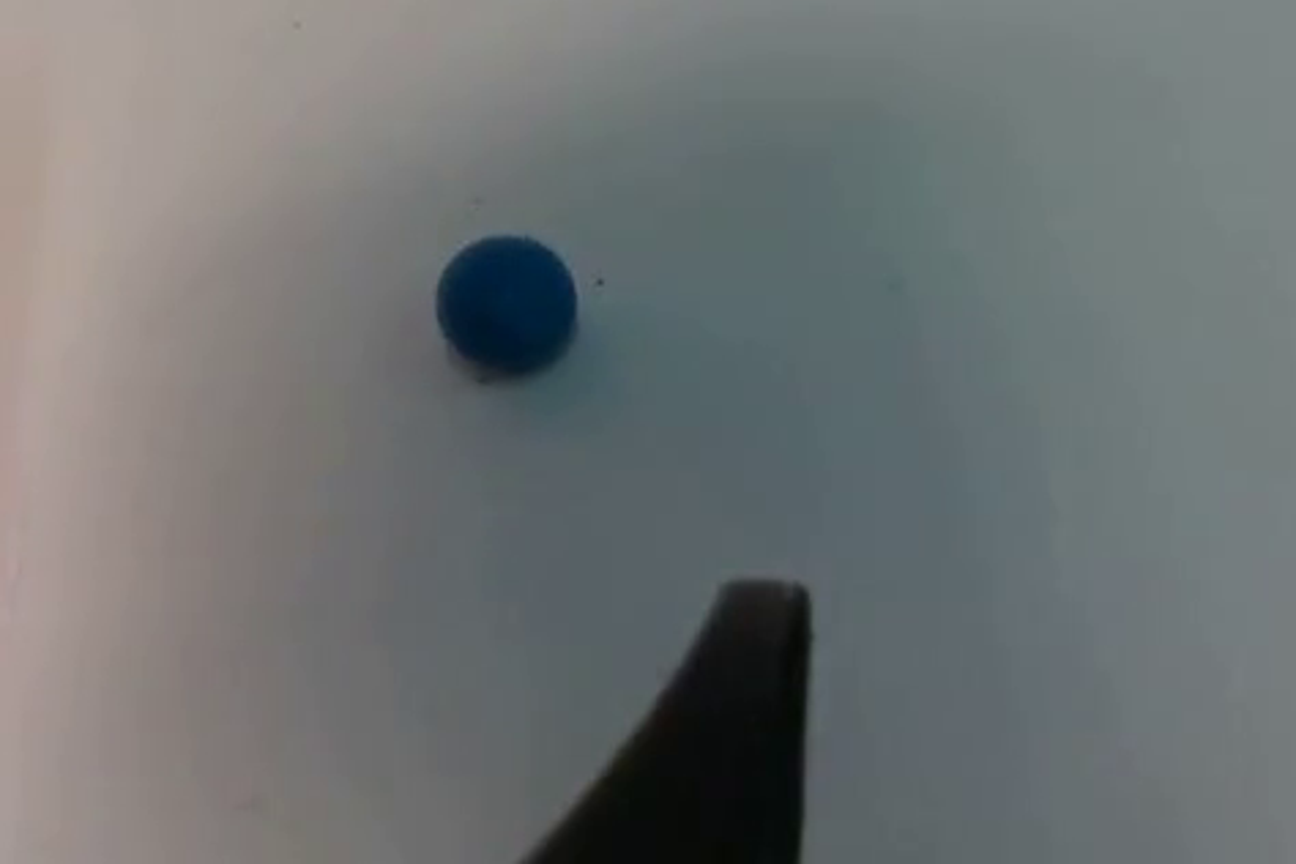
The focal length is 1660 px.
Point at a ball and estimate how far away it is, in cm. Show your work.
Position in the image: (507, 291)
Endpoints: (505, 236), (505, 375)
Size in the image = 375 - 236 = 139 px
True size: about 4.4 cm
Depth = focal length * true size / size in the image = 1660 * 4.4 / 139 = 52.5 cm
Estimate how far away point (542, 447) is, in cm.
52.2
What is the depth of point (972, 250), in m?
0.547
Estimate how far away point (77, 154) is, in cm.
61.9
